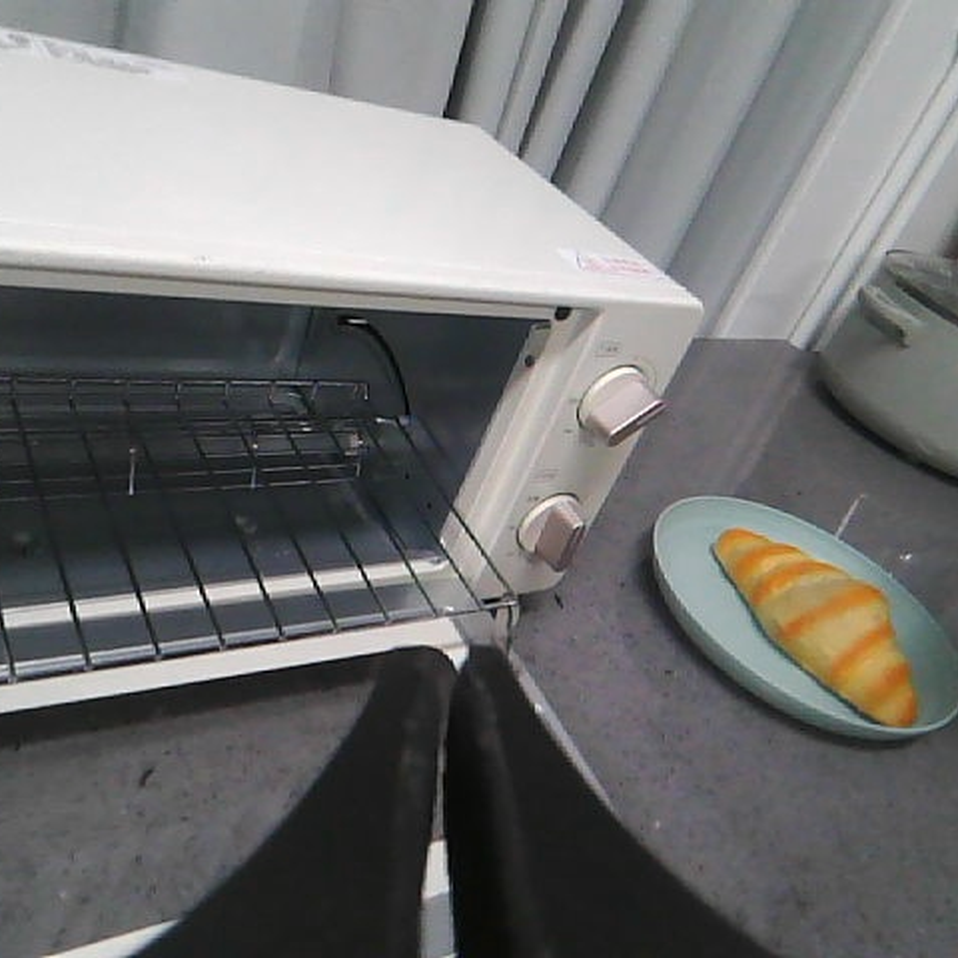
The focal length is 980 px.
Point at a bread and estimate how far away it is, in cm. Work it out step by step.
Position in the image: (829, 617)
Opposite edges: (727, 531), (915, 692)
Size in the image = √((915 - 727)² + (692 - 531)²) = 248 px
True size ≈ 14.0 cm
Depth = focal length · true size / size in the image = 980 · 14.0 / 248 = 55.3 cm
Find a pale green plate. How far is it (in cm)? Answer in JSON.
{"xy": [703, 599], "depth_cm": 58.1}
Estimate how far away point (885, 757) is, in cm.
52.0
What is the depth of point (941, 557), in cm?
72.6
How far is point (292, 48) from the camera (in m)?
0.599
